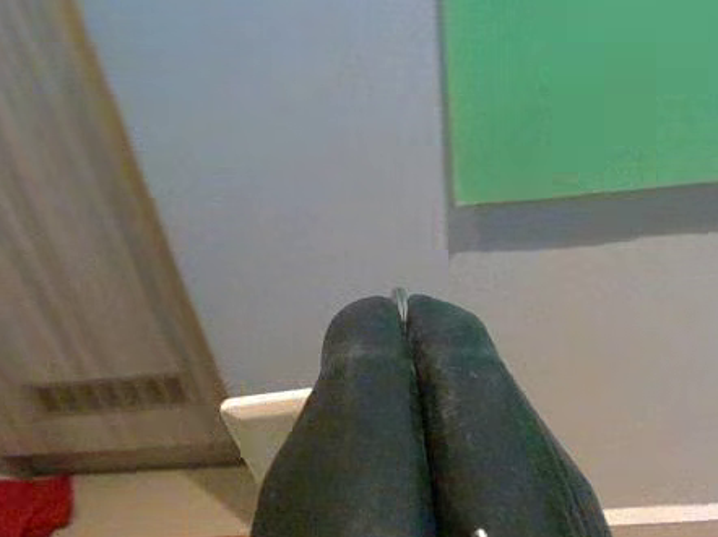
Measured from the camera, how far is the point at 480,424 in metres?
0.064

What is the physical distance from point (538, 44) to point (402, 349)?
1.597 feet

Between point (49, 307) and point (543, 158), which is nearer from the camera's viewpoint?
point (543, 158)

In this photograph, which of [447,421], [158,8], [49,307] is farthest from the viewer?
[49,307]

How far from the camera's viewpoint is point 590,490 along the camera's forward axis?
6.5 centimetres

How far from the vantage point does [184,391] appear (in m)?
0.951

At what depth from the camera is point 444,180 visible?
0.579 m

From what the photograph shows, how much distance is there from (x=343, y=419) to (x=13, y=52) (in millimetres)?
772

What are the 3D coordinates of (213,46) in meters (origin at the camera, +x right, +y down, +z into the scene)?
(-0.115, -0.177, 0.524)

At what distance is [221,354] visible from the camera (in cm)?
71.6

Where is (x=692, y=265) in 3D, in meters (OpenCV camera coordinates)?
(0.314, -0.003, 0.624)

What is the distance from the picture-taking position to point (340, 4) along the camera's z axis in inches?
19.74

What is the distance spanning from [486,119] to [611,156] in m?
0.113

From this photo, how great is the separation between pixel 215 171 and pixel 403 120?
0.566ft

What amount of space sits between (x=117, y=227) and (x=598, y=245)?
1.824ft

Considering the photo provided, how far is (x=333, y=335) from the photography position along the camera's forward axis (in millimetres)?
89

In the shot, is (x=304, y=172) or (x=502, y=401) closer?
(x=502, y=401)

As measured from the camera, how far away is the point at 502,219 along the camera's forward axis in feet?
1.971

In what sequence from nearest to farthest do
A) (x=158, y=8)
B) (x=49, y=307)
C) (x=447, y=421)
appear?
(x=447, y=421) < (x=158, y=8) < (x=49, y=307)

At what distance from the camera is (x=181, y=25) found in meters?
0.515

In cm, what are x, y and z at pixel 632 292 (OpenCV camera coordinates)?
(26.6, 2.4, 64.4)

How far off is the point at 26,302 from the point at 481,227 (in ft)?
2.047

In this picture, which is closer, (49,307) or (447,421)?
(447,421)
